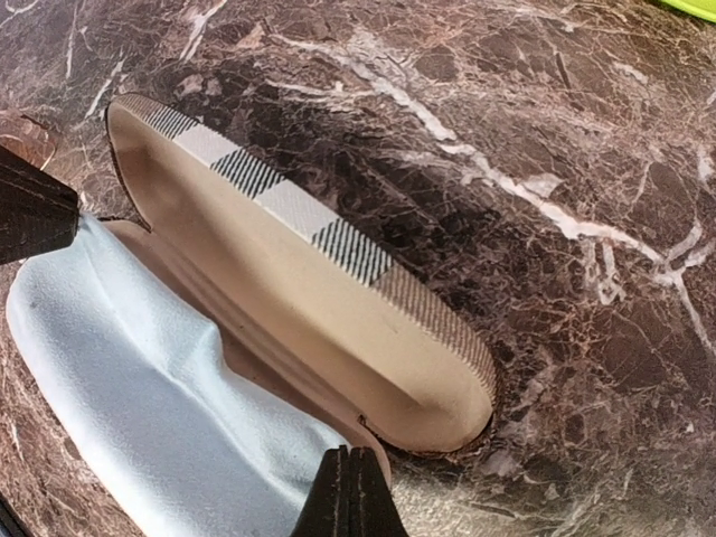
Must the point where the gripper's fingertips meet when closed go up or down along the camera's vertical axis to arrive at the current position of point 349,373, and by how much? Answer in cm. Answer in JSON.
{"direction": "up", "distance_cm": 2.0}

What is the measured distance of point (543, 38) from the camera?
11.9 cm

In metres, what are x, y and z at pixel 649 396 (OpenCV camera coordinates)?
(0.106, 0.045, 0.101)

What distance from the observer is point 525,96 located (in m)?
0.12

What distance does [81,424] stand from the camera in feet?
0.29

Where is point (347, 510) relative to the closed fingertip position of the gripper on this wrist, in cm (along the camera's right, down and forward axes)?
(0.0, -0.4, -2.7)

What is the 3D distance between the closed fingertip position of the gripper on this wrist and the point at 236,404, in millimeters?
35

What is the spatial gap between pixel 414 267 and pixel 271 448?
0.07m

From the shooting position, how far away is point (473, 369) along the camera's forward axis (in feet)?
0.23

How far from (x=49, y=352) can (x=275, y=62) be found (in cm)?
14.1

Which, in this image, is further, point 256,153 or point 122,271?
point 256,153

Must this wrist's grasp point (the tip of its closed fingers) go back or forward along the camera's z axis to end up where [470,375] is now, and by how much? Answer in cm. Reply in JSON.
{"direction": "back", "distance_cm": 2.1}

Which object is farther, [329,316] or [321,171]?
[321,171]

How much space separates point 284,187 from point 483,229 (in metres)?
0.07

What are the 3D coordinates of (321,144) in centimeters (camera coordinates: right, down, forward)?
(-1.0, -4.6, 13.7)

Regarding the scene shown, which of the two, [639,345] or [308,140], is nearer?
[639,345]

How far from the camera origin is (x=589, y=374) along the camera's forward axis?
108 mm

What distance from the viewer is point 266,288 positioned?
12.0cm

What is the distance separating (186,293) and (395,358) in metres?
0.08

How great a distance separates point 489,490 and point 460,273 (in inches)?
3.03

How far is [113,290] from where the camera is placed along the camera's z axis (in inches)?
4.21

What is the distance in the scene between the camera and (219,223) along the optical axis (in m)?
0.12

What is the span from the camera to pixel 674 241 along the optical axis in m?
0.10

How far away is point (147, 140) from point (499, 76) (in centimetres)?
12.4

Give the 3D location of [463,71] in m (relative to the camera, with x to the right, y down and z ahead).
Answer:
(0.043, -0.074, 0.126)
